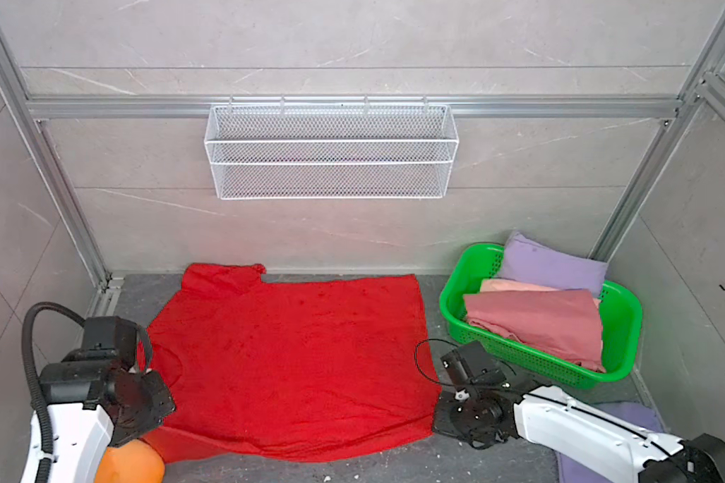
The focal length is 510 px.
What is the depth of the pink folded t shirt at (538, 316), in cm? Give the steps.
Edge pixels: (533, 351), (544, 282)
Real size ≈ 14.9 cm
Apparent size = √((544 − 533)² + (351 − 282)²) = 70 px
Depth = focal length × real size / apparent size = 510 × 14.9 / 70 = 108.6 cm
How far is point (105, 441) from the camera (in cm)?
51.9
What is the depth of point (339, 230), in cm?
116.8
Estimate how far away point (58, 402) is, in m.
0.50
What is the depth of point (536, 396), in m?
0.63
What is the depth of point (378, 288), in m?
1.19
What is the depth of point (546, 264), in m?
1.09
